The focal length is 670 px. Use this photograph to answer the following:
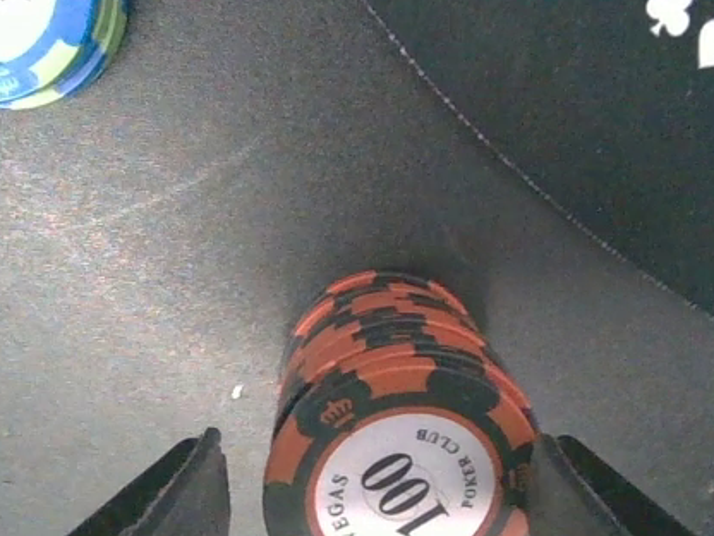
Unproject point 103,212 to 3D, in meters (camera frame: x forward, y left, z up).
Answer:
(0.129, 0.049, 0.011)

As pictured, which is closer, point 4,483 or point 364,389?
point 364,389

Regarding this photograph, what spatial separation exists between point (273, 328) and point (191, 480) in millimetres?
58

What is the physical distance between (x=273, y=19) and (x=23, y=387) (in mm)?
90

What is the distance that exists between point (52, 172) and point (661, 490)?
5.67 inches

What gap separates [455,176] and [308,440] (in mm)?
61

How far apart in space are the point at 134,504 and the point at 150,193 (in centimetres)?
7.1

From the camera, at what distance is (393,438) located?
91 mm

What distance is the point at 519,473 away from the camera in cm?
9.4

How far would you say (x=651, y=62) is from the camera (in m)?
0.12

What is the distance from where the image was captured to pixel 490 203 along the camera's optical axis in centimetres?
13.0

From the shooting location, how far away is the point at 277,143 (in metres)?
0.13

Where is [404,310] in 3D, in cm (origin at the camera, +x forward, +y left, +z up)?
(10.8, -0.8, -0.7)

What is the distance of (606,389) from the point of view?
142mm

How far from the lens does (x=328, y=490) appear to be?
93 millimetres

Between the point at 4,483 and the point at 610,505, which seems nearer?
the point at 610,505

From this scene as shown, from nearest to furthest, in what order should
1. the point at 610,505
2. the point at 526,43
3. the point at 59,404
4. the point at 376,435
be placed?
the point at 610,505 < the point at 376,435 < the point at 526,43 < the point at 59,404

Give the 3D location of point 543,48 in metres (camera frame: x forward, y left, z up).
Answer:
(0.119, -0.034, 0.040)

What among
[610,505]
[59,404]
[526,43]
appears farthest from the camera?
[59,404]

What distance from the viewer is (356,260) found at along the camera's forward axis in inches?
5.23

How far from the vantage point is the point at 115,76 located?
12.2cm

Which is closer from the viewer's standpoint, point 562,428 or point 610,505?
point 610,505

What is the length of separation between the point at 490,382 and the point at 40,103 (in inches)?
3.50
